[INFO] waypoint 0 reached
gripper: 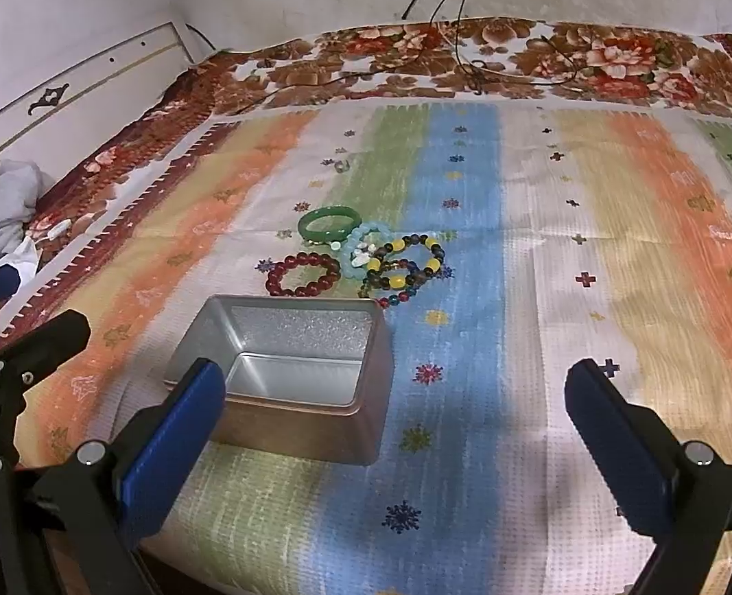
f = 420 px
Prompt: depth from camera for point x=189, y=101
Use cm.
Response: 100.8

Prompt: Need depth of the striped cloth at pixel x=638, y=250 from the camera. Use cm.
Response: 37.2

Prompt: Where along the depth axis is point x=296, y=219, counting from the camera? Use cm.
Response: 51.3

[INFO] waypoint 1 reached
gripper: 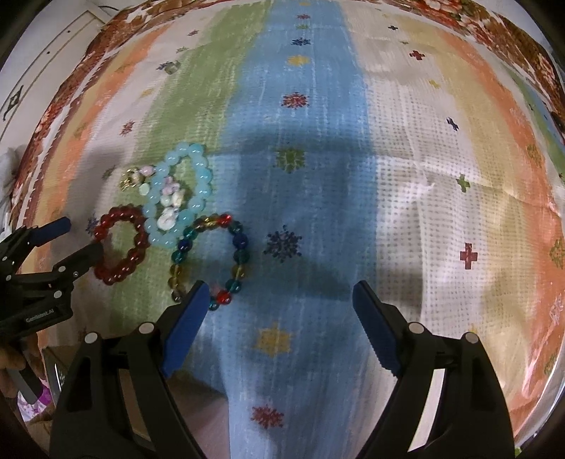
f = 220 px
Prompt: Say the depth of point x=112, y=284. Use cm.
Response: 13.9

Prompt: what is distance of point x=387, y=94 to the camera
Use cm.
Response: 14.8

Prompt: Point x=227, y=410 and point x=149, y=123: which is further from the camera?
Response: point x=149, y=123

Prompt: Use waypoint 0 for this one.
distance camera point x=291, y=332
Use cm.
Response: 33.5

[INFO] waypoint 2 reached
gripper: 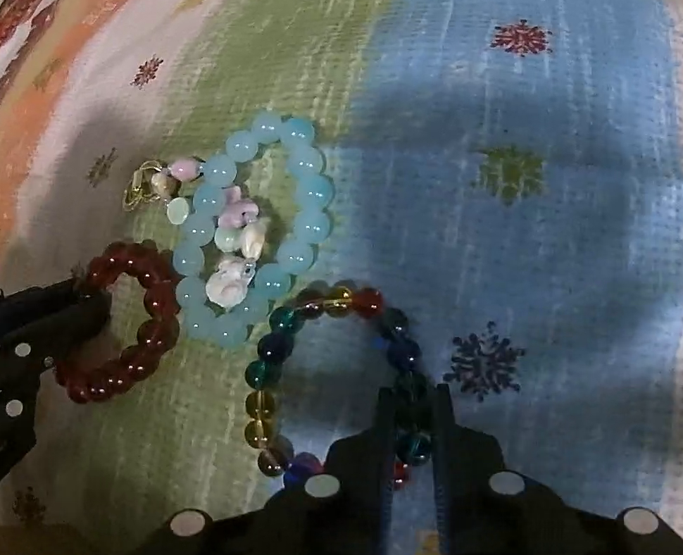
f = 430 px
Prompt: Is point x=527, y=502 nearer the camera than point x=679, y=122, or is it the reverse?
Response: point x=527, y=502

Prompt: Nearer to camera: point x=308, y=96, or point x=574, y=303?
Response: point x=574, y=303

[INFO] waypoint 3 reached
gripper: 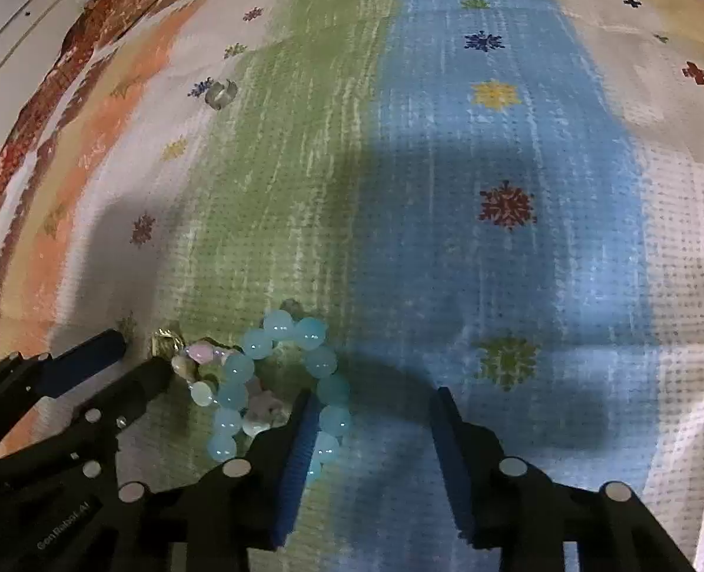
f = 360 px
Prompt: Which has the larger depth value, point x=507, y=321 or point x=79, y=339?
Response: point x=79, y=339

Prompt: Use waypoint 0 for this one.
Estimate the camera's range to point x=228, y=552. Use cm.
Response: 24.1

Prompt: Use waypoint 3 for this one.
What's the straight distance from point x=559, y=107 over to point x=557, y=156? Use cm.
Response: 3.3

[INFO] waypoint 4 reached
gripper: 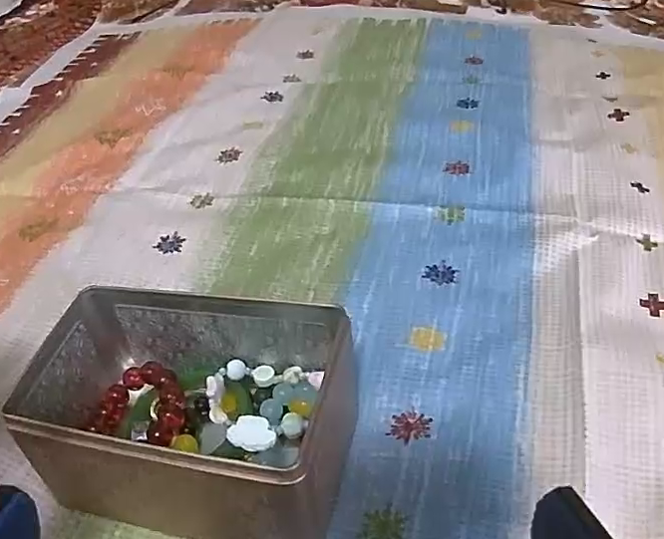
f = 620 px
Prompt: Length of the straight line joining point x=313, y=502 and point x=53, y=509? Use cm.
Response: 14.5

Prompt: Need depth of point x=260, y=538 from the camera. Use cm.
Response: 23.9

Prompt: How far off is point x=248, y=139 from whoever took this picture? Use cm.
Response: 53.4

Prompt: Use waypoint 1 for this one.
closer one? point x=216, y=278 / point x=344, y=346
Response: point x=344, y=346

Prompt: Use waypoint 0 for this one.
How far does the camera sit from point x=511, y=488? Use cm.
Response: 23.6

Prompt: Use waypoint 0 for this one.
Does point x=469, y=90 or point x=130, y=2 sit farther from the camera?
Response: point x=130, y=2

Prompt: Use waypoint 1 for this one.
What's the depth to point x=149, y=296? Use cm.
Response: 13.4

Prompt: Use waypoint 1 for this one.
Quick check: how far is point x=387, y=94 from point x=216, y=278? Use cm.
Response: 20.3

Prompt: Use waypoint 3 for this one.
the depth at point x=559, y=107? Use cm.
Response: 13.5

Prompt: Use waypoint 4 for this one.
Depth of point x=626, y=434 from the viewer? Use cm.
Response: 27.2

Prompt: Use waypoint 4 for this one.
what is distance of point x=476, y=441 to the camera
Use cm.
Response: 28.4

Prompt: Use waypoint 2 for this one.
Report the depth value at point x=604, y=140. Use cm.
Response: 11.4

